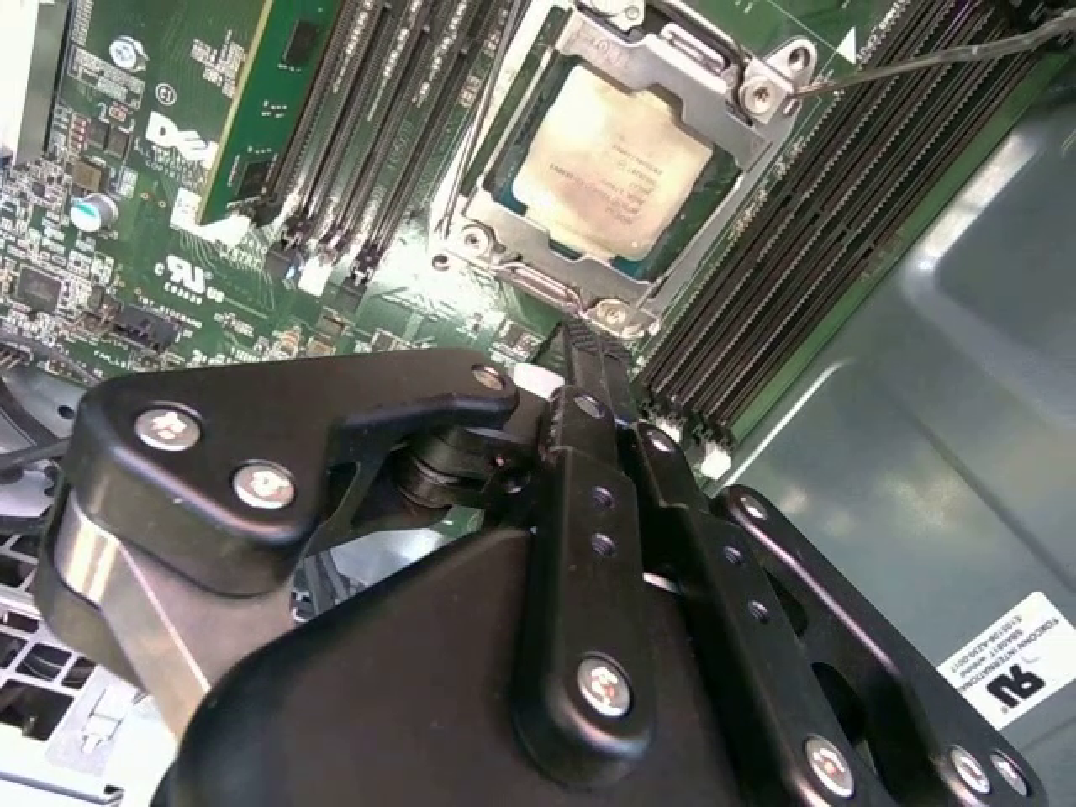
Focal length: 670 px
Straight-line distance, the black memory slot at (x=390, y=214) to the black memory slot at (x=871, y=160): 5.3 inches.
